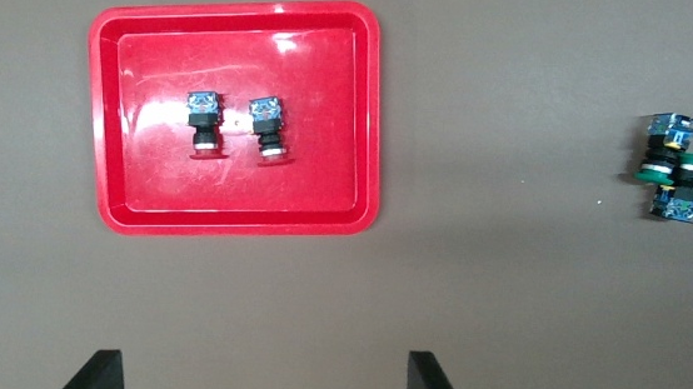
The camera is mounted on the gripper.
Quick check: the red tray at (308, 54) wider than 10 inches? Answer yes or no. yes
